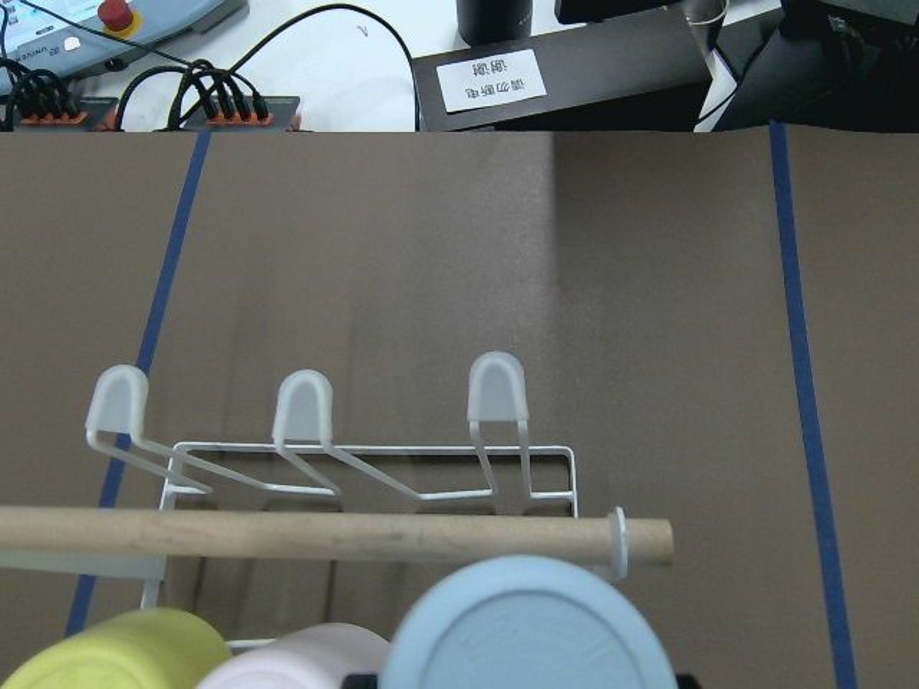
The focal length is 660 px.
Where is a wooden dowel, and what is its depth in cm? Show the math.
Position in the image: (62, 530)
Edge pixels: (306, 513), (306, 559)
Size in the image = 559 − 513 = 46 px
Actual size ≈ 1.3 cm
Distance from the camera = focal length × actual size ÷ size in the image = 660 × 1.3 ÷ 46 = 18.7 cm
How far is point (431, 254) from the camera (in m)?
0.432
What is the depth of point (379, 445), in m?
0.384
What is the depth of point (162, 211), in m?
0.458
